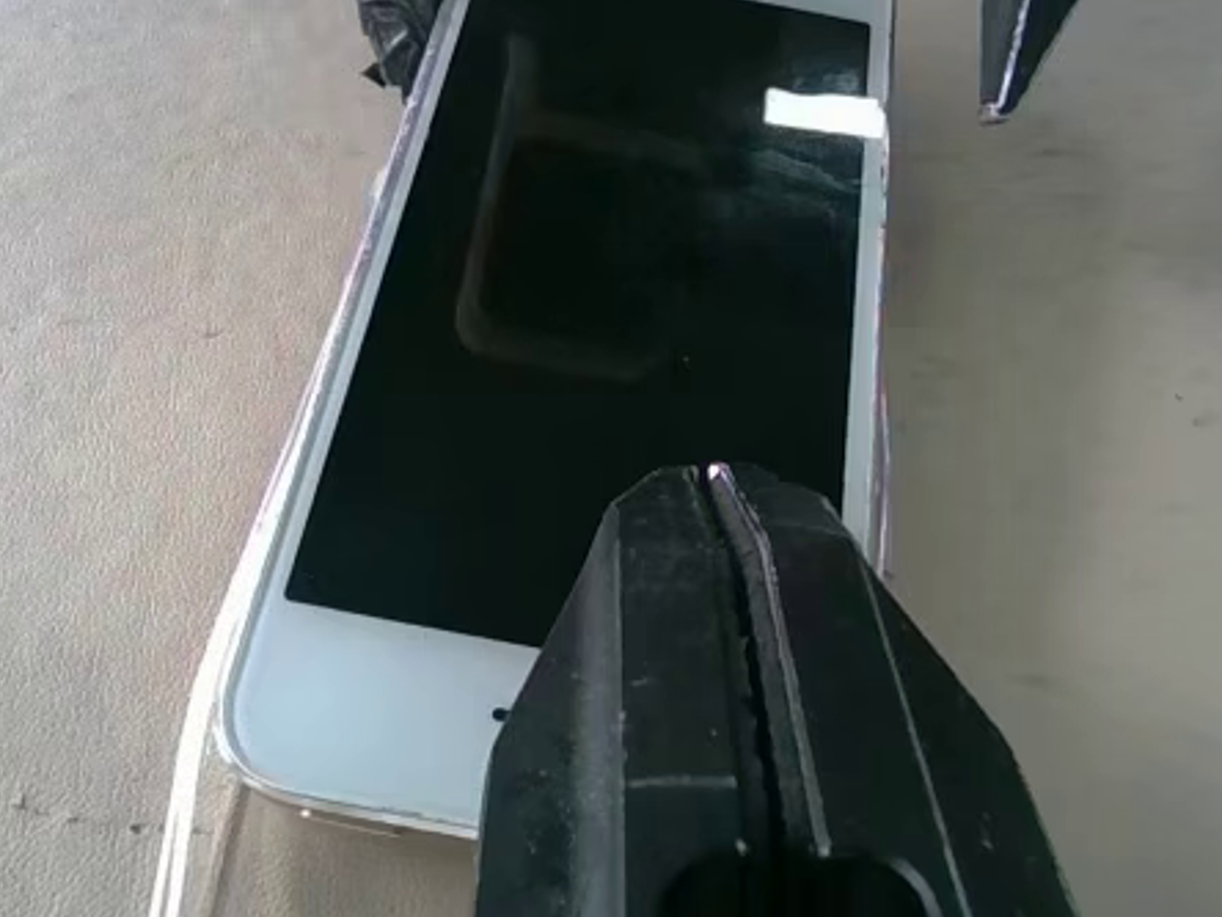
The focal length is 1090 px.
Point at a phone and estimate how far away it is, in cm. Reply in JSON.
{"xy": [612, 285], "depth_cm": 12.5}
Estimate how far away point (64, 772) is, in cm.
9.6
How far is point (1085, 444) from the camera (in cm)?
12.8
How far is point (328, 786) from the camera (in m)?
0.094
